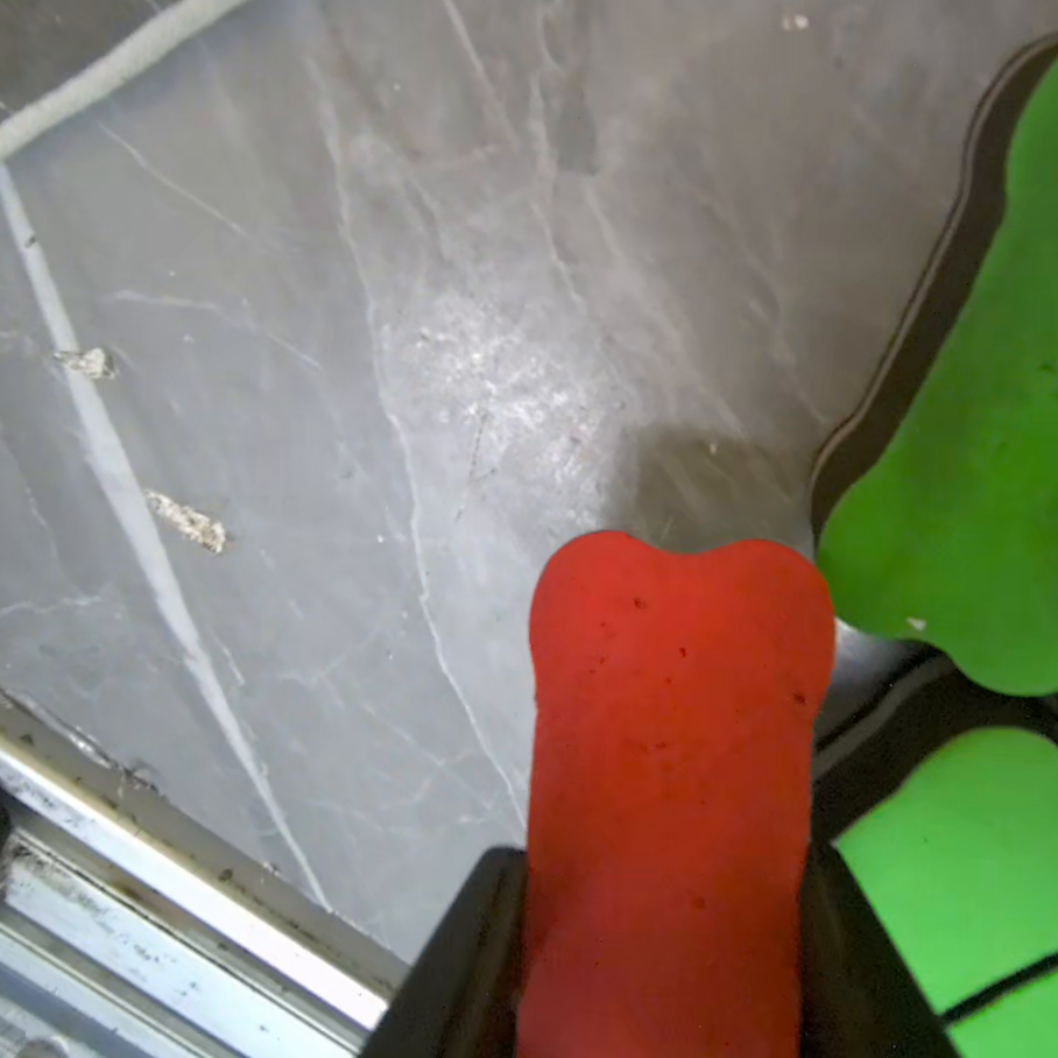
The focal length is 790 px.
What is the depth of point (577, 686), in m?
0.095
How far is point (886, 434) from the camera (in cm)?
9.5
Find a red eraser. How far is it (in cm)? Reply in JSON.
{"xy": [672, 705], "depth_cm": 9.2}
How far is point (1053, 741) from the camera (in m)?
0.107
